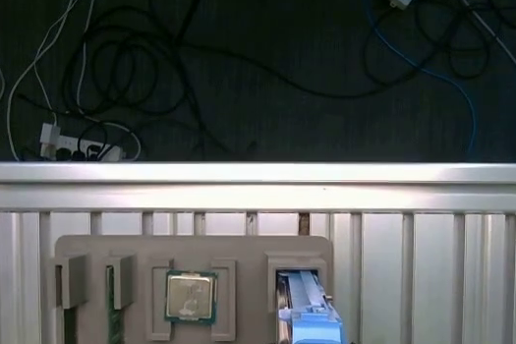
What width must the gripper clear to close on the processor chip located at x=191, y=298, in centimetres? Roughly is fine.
Approx. 4 centimetres.
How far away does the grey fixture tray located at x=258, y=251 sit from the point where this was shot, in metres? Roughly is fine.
Approx. 0.29 metres.
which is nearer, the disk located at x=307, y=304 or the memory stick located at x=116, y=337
The disk.
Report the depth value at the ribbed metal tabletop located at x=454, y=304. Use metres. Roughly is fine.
Approx. 0.30 metres.
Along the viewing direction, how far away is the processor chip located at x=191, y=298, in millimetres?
Approx. 277 millimetres.
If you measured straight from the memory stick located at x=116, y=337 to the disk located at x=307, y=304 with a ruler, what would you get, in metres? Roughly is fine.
Approx. 0.17 metres.
